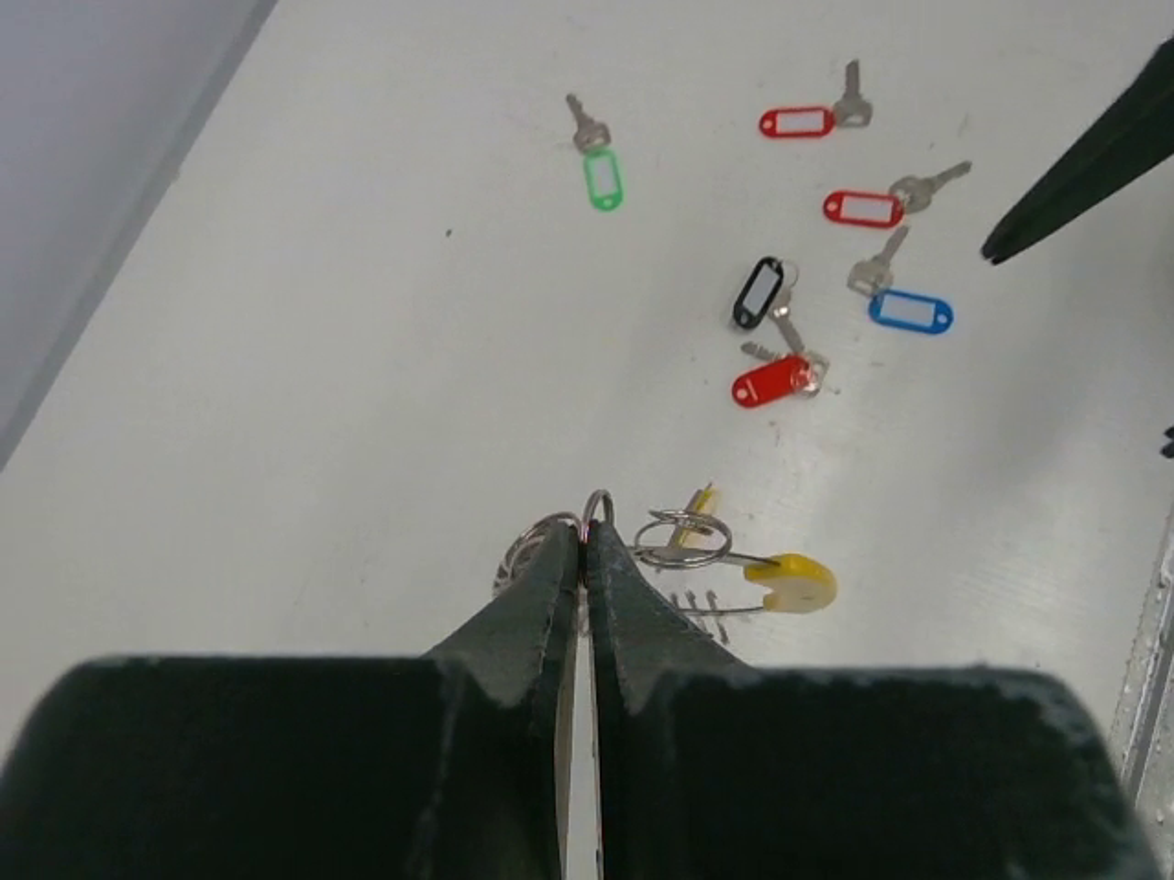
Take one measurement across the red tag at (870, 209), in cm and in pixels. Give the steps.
Physical span ≈ 4.8 cm
Edges: (824, 205), (902, 212)
Apparent span = √((902 - 824)² + (212 - 205)²) = 78 px
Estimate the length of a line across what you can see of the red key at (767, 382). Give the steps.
Physical span ≈ 4.9 cm
Edges: (732, 396), (809, 367)
Apparent span = √((809 - 732)² + (396 - 367)²) = 82 px
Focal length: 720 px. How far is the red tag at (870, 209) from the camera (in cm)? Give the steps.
Distance from the camera = focal length · physical span / apparent span = 720 · 4.8 / 78 = 44.3 cm
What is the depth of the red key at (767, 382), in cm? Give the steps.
Distance from the camera = focal length · physical span / apparent span = 720 · 4.9 / 82 = 43.0 cm
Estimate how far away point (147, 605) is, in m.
0.463
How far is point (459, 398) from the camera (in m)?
0.465
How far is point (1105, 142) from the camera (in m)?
0.137
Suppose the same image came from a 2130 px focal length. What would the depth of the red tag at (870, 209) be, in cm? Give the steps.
Distance from the camera = focal length · physical span / apparent span = 2130 · 4.8 / 78 = 131.1 cm
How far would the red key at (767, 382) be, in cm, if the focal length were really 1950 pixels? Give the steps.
Distance from the camera = focal length · physical span / apparent span = 1950 · 4.9 / 82 = 116.5 cm
